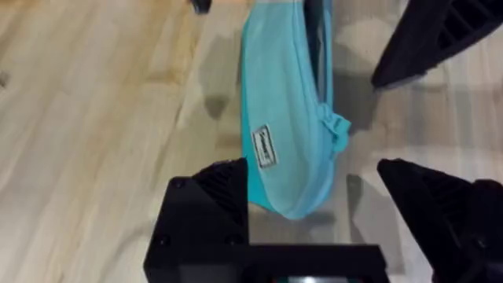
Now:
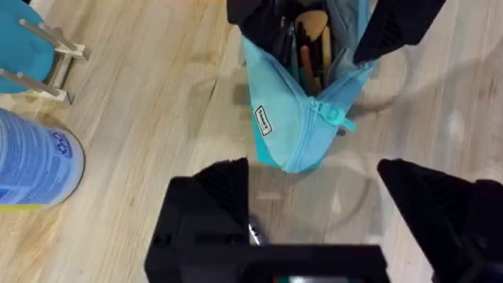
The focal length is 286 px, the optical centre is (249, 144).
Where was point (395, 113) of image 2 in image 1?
[406, 128]
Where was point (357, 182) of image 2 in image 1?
[379, 218]
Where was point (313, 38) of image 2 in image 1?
hidden
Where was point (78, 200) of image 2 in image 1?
out of view
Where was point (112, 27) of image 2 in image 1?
[43, 46]
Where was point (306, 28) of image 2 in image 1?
hidden
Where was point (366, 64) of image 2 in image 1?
moved
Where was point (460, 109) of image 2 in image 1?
[477, 118]
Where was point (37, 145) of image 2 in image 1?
out of view
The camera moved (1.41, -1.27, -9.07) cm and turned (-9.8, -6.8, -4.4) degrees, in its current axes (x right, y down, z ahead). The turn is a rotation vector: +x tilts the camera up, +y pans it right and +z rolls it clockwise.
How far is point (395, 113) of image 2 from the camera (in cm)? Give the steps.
In image 1: (406, 128)
Lens distortion: small
Without the rotation = (406, 128) rotated by (9.8, 6.8, 4.4) degrees = (461, 90)
Parallax in x = 461 - 395 = 66 px
Pixels from centre = 461 - 249 = 212 px
Depth = (focal length · move right - pixels from centre · move ahead) / parallax = (286 · 1.41 - 212 · (-9.07)) / 66 = (403.26 - (-1922.84)) / 66 = 2326.1 / 66 = 35.2 cm
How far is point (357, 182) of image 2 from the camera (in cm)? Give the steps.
In image 1: (379, 218)
Lens distortion: small
Without the rotation = (379, 218) rotated by (9.8, 6.8, 4.4) degrees = (413, 182)
Parallax in x = 413 - 357 = 56 px
Pixels from centre = 413 - 249 = 164 px
Depth = (focal length · move right - pixels from centre · move ahead) / parallax = (286 · 1.41 - 164 · (-9.07)) / 56 = (403.26 - (-1487.48)) / 56 = 1890.74 / 56 = 33.8 cm
